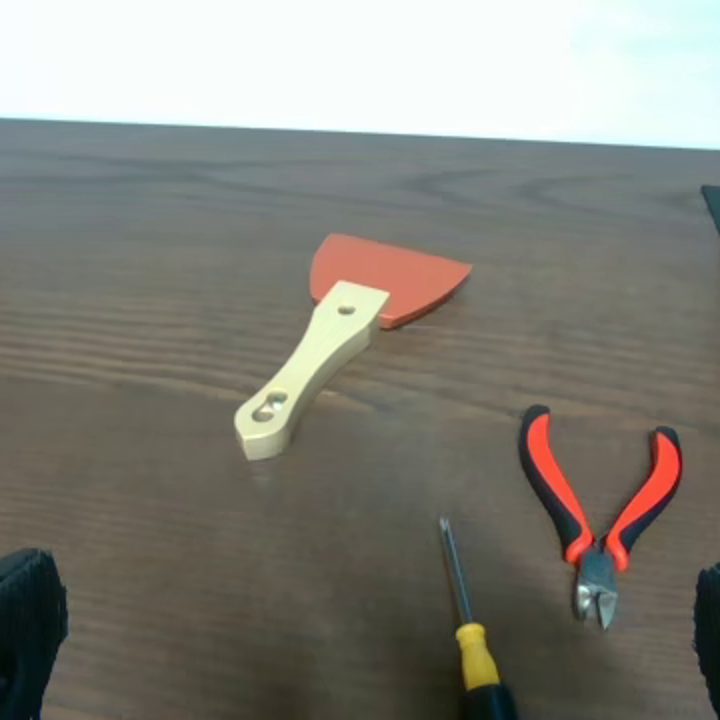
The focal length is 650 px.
Seen by the camera, which item is not farther right, the pliers @ (603, 559) or the orange scraper @ (381, 283)?
=> the orange scraper
Of the screwdriver @ (491, 691) and the orange scraper @ (381, 283), is the screwdriver @ (491, 691) the one that isn't nearer the camera?
=> no
Would it be false to say the orange scraper @ (381, 283) is to the right of the pliers @ (603, 559) from the camera's view?
=> yes
On which side should I place a label so it stays clear of the screwdriver @ (491, 691), left or right?
=> left
If you ran np.fliplr on the photo, which side would the screwdriver @ (491, 691) appear on, right or left?
=> left
